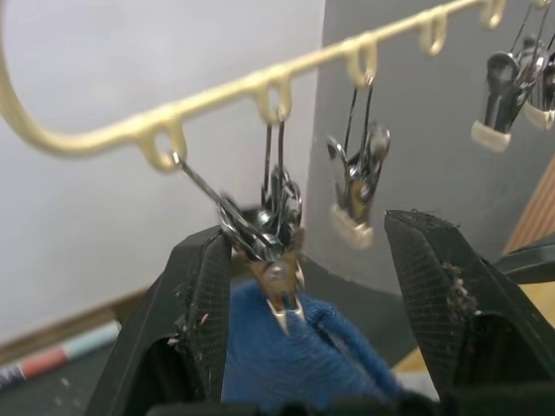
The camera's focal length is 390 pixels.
the metal clip near <274, 239> camera distance ... 10.7 cm
Distance (point <190, 266>, the metal clip near <274, 239>) ... 3.2 cm
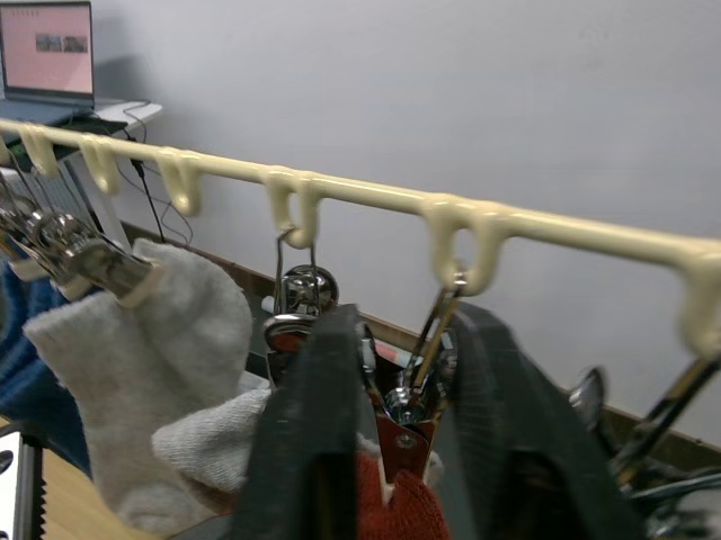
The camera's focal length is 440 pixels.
point <380, 413> camera distance ... 9.4 cm
Distance (the clip near <409, 422>, point <380, 413>) ... 0.7 cm
